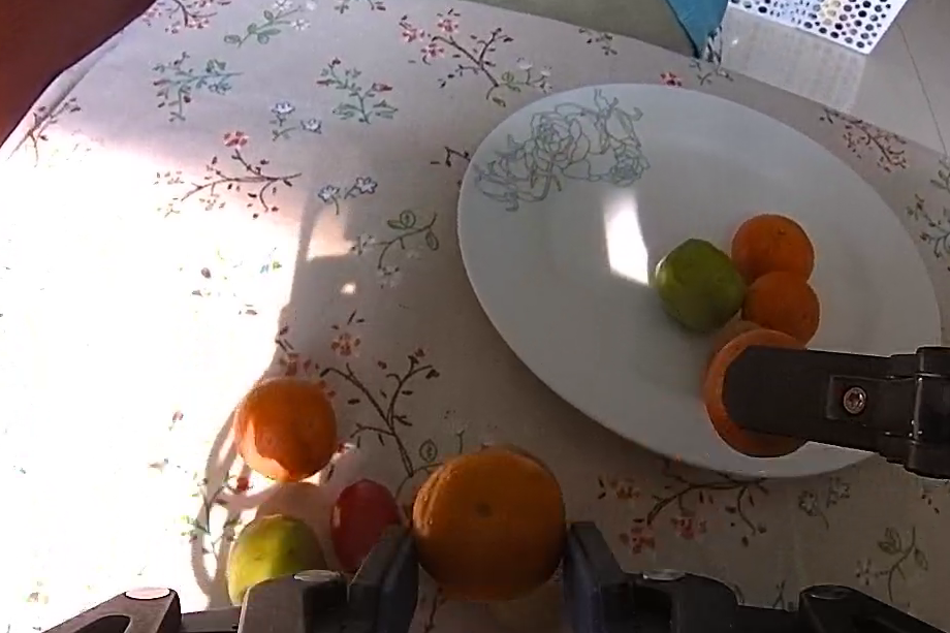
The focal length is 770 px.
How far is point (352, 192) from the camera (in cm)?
30.5
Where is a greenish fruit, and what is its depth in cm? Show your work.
Position in the image: (698, 284)
Opposite edges: (676, 246), (722, 325)
Apparent span = √((722 - 676)² + (325 - 246)²) = 91 px
Physical span ≈ 3.3 cm
Depth = focal length · physical span / apparent span = 770 · 3.3 / 91 = 27.9 cm
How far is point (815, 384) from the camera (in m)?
0.12
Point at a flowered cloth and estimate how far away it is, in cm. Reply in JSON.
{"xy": [227, 200], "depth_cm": 29.6}
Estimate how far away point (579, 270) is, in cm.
29.1
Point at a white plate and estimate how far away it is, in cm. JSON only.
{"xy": [577, 195], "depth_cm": 31.5}
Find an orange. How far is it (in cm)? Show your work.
Position in the image: (492, 508)
Opposite edges: (412, 524), (564, 524)
Apparent span = 564 - 412 = 152 px
Physical span ≈ 2.9 cm
Depth = focal length · physical span / apparent span = 770 · 2.9 / 152 = 14.7 cm
